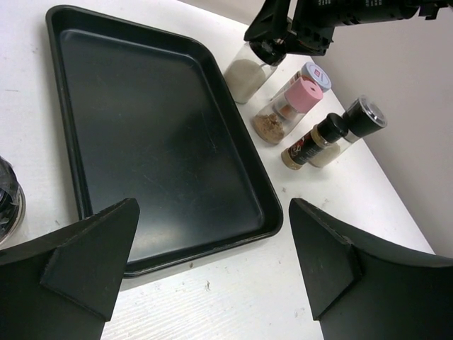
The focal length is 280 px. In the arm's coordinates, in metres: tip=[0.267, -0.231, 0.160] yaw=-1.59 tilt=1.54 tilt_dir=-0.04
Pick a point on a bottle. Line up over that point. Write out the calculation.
Bottle: at (364, 118)
Spot straight below the gripper: (139, 269)
Gap right in the picture ≈ 0.267 m
Gap up in the picture ≈ 0.241 m
Picture right, in the arm's axes = (cos(yaw), sin(yaw)) = (cos(-1.59), sin(-1.59)) = (-0.019, -1.000)
Picture up, in the arm's axes = (-sin(yaw), cos(yaw)) = (1.000, -0.019)
Move = gap right × picture right + gap up × picture up = 0.267 × (-0.019, -1.000) + 0.241 × (1.000, -0.019) = (0.236, -0.272) m
New position = tip + move = (0.267, -0.231) + (0.236, -0.272) = (0.503, -0.503) m
Length of the move = √(0.236² + (-0.272)²) = 0.360 m
Lined up before moving (within 0.02 m)? 0.360 ≥ 0.02, so no
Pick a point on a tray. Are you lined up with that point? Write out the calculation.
Tray: at (156, 134)
Spot straight below the gripper: (139, 269)
Gap right in the picture ≈ -0.005 m (as if seen from straight overhead; perspective puts the point's pixel right of the landing spot)
Gap up in the picture ≈ 0.172 m
Picture right, in the arm's axes = (cos(yaw), sin(yaw)) = (cos(-1.59), sin(-1.59)) = (-0.019, -1.000)
Picture up, in the arm's axes = (-sin(yaw), cos(yaw)) = (1.000, -0.019)
Move = gap right × picture right + gap up × picture up = -0.005 × (-0.019, -1.000) + 0.172 × (1.000, -0.019) = (0.172, 0.002) m
New position = tip + move = (0.267, -0.231) + (0.172, 0.002) = (0.439, -0.229) m
Length of the move = √(0.172² + 0.002²) = 0.172 m
Lined up (within 0.02 m)? 0.172 ≥ 0.02, so no
